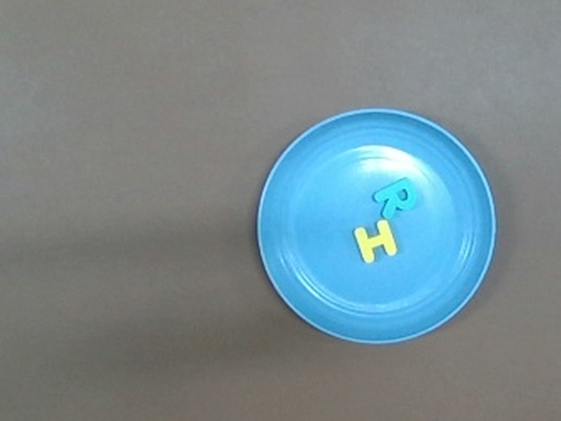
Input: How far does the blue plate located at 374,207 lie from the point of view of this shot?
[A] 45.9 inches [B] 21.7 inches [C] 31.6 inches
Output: B
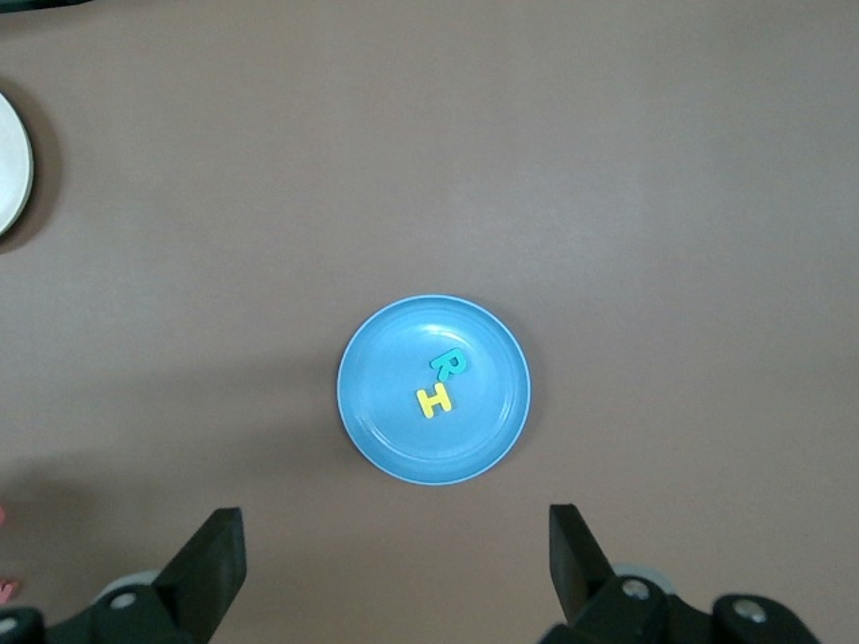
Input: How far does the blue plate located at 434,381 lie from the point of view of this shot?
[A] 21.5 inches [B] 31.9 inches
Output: A
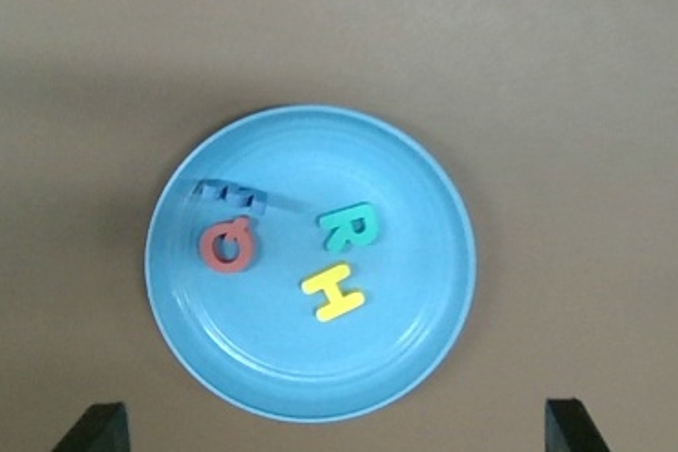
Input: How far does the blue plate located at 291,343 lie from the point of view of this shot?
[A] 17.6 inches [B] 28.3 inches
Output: A
